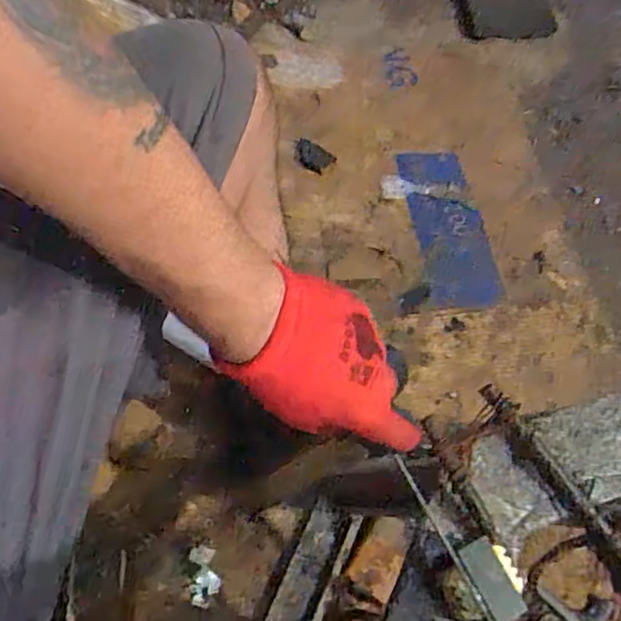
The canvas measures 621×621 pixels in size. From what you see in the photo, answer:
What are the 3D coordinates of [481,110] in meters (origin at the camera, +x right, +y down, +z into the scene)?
(0.302, -0.352, 1.062)

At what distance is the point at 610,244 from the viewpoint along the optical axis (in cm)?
105.6

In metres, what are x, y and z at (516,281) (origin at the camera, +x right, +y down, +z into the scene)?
(0.324, -0.045, 0.953)

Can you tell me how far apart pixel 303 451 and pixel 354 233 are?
347 mm

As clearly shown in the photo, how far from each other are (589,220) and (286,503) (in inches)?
28.67

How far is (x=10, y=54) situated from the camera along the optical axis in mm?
224

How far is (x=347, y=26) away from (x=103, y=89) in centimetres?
113.4

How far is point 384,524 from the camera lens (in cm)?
72.4

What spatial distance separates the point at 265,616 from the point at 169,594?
114mm

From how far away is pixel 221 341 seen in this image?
0.347 metres

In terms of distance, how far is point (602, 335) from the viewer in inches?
36.91

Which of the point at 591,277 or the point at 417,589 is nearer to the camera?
the point at 417,589

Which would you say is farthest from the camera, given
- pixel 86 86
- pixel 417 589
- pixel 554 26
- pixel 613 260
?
pixel 554 26

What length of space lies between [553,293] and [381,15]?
661 mm

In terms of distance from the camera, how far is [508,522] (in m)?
0.437

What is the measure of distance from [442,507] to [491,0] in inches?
40.28

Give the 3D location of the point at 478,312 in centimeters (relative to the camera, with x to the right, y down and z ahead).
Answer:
(25.6, 0.2, 92.1)

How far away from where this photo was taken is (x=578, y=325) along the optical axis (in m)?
0.935

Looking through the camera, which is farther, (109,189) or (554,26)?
(554,26)

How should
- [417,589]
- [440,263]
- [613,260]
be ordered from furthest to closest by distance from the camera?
[613,260] → [440,263] → [417,589]

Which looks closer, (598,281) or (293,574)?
(293,574)

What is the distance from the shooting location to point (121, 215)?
277 millimetres

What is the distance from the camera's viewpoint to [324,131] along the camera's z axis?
103.3 centimetres
